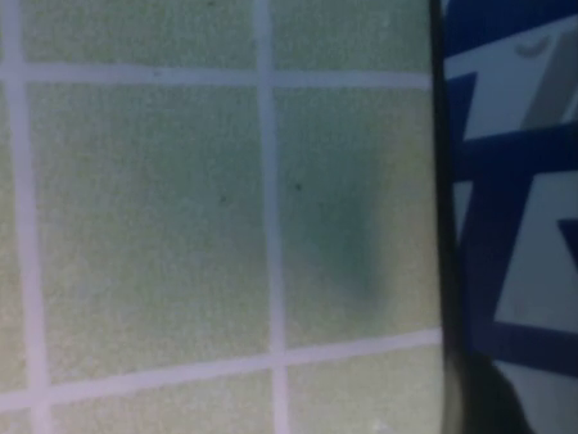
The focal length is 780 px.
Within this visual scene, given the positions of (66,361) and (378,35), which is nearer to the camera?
(66,361)

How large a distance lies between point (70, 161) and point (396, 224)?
5.9 centimetres

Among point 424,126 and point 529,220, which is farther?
point 424,126

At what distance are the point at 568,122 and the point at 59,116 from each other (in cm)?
7.7

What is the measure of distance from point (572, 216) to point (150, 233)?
65 mm

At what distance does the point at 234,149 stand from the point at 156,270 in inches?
0.95

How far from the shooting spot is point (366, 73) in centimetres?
14.2

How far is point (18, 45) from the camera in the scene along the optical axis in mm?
117

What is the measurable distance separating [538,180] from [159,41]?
64mm

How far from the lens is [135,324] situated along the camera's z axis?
122 millimetres

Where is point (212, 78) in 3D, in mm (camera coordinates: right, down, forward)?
(-12, -22, 129)

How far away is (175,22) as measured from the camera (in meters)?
0.13

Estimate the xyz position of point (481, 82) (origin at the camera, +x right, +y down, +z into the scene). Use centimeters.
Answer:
(3.3, -2.3, 13.7)

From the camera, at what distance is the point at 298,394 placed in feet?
0.44

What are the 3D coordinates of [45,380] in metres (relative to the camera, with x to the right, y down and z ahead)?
(-0.036, 0.025, 0.116)

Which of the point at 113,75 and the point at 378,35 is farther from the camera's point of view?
the point at 378,35

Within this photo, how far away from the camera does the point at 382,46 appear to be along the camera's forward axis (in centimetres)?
14.3

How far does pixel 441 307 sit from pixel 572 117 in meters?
0.04

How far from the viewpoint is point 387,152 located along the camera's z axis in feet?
0.47

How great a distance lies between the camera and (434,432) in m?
0.15

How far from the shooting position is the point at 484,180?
137 millimetres
